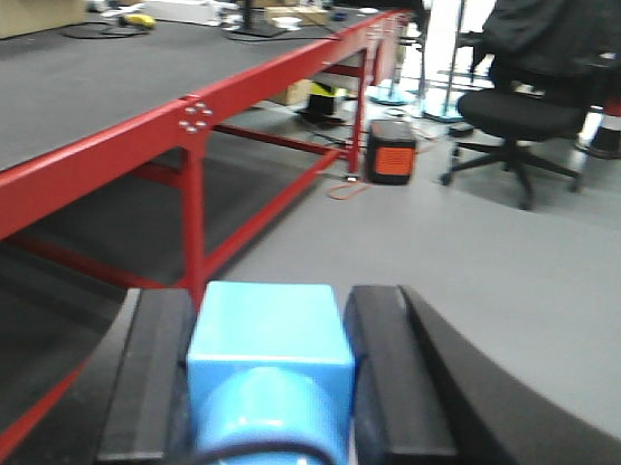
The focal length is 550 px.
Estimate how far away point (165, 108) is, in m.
1.290
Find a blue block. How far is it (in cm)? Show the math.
Position in the image: (271, 361)
Endpoints: (187, 362), (353, 376)
Apparent span = √((353 - 187)² + (376 - 362)²) = 167 px
Real span ≈ 2.8 cm
Depth = focal length × real span / apparent span = 550 × 2.8 / 167 = 9.2 cm
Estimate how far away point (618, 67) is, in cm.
248.6
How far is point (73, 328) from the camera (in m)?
1.758
